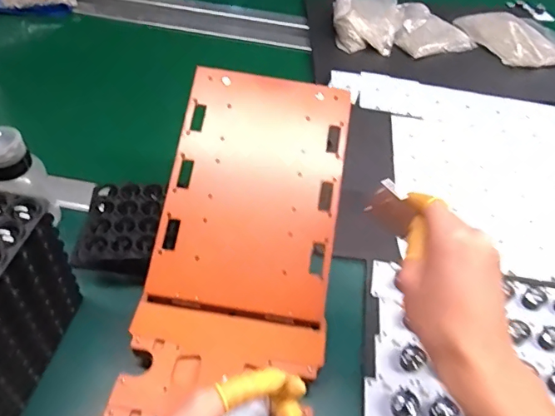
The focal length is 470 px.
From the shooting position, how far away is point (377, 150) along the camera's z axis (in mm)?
641

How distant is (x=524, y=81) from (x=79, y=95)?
802 mm

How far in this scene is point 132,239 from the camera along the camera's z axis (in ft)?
1.518

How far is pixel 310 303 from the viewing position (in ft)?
1.377

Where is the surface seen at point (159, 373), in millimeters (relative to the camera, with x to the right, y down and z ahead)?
(-97, 136, 386)

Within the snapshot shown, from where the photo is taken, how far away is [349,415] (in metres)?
0.404

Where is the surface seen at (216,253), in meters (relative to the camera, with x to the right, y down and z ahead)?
(-0.056, 0.042, 0.430)

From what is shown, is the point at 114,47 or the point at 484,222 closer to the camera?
the point at 484,222

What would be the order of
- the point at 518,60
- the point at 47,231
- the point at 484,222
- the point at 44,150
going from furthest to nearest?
the point at 44,150 > the point at 518,60 > the point at 484,222 > the point at 47,231

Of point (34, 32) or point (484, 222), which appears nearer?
point (484, 222)

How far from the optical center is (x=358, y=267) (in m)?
0.505

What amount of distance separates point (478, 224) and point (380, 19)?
43.1 cm

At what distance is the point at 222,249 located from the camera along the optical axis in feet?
1.415

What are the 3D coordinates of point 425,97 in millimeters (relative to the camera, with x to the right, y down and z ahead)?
(228, -170, 723)

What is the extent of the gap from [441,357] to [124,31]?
81.1 centimetres

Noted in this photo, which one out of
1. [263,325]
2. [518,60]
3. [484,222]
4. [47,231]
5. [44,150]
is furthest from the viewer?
[44,150]

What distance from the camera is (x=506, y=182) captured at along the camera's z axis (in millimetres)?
622

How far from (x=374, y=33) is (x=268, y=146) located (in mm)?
464

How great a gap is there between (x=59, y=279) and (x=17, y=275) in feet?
0.222

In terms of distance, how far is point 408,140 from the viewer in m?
0.661

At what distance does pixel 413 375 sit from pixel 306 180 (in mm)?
205

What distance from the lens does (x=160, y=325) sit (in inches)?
16.19

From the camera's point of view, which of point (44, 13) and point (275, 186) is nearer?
point (275, 186)
